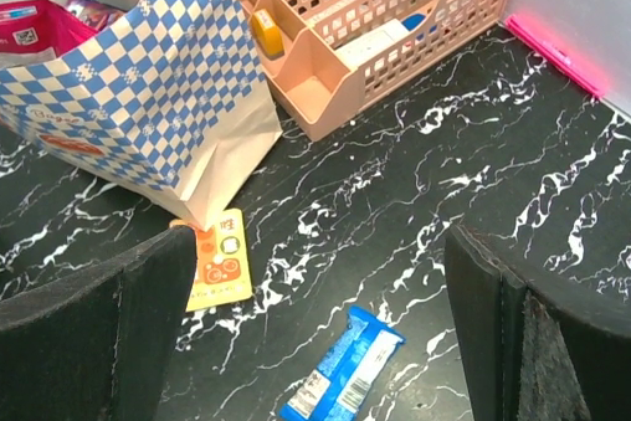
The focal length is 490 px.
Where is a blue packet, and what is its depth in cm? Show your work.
Position in the image: (323, 410)
Edges: (319, 364), (366, 395)
Span in pixels = √((366 − 319)² + (395 − 364)²) = 56 px
Real span ≈ 5.2 cm
Distance from the camera = focal length × real span ÷ span in pixels = 490 × 5.2 ÷ 56 = 45.5 cm
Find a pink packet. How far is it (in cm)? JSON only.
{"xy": [25, 32], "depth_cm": 37.1}
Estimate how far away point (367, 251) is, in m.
0.533
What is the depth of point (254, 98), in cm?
50.1
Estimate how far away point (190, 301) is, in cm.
50.3
